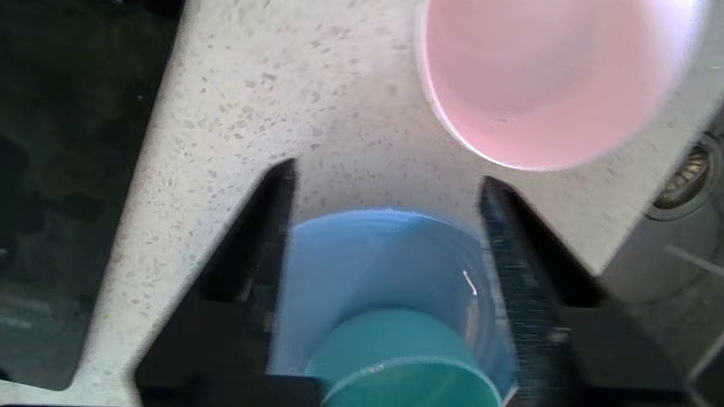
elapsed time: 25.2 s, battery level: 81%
Work out how far the spot at (x=18, y=349) is from the pink bowl at (x=551, y=59).
34.2 centimeters.
Next: depth of the pink bowl at (x=551, y=59) minus depth of the spot at (x=43, y=39).
4.6 centimeters.
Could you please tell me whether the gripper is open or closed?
The gripper is open, with a wide gap between its two fingers.
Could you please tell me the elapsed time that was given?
25.2 s
What's the depth of the spot at (x=374, y=259) in this frame?
25.5 centimeters.
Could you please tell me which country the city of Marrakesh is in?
Morocco
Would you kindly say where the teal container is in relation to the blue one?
The teal container appears to be inside the blue one.
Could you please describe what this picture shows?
Two black gripper fingers reach over a pale speckled countertop with pink, blue and teal containers, with a dark flat surface on the left and part of a sink with a drain on the right.
